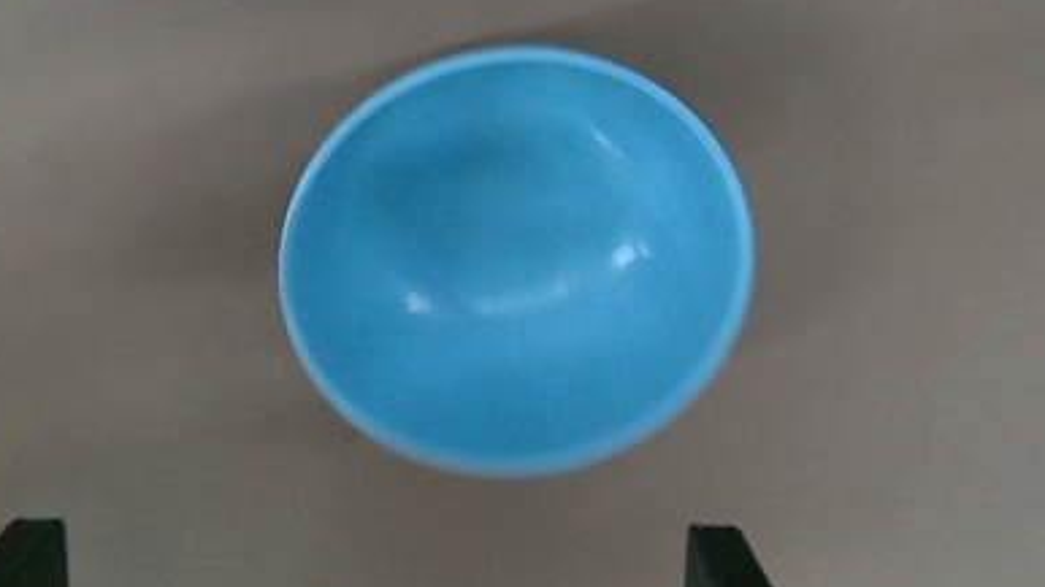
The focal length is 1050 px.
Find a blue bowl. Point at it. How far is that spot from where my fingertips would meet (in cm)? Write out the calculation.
Where the fingertips would meet: at (381, 548), depth ≈ 16.4 cm
Blue bowl: at (521, 233), depth ≈ 33.8 cm
Forward = object depth - fingertip depth = 33.8 - 16.4 = 17.4 cm
Right of the fingertips ≈ 3.4 cm
Down from the fingertips ≈ -3.6 cm
Distance = √(forward² + right² + down²) = √(17.4² + 3.4² + (-3.6)²) = 18.1 cm
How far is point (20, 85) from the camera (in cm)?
32.7
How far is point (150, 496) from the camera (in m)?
0.38
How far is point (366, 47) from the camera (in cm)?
32.7
